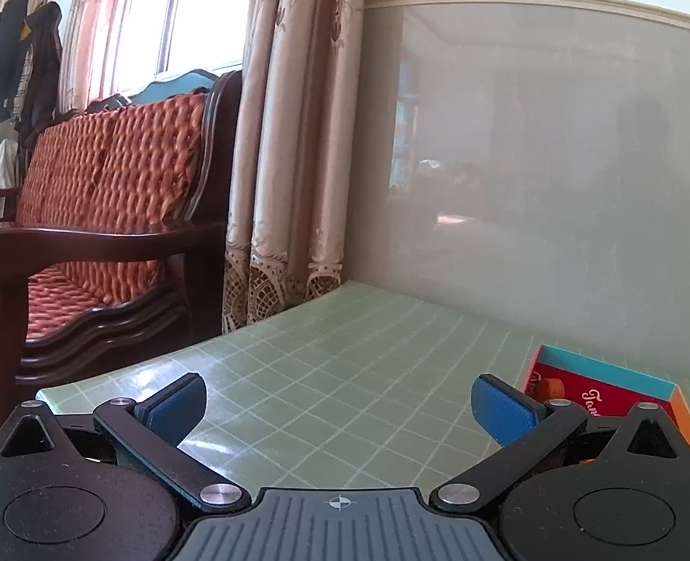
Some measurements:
Prompt: Camera distance of pixel (604,270)?
1. 52.6 cm
2. 82.2 cm
Response: 1

Prompt: Tell me how far into the scene pixel (37,315) sits, measured from the camera.
1. 65.4 cm
2. 31.0 cm
Response: 1

Prompt: How far off is pixel (37,315) from pixel (619,485)?
1. 90.8 cm
2. 280.5 cm
3. 192.6 cm
4. 132.2 cm
Response: 1

Prompt: Is pixel (511,96) more in the foreground than pixel (602,372)?
1. Yes
2. No
Response: 2

Prompt: Which object has the greater depth, pixel (163,116) or pixel (619,485)?
1. pixel (163,116)
2. pixel (619,485)
Response: 1

Prompt: depth from camera for pixel (151,163)
1. 81.5 cm
2. 37.2 cm
Response: 1

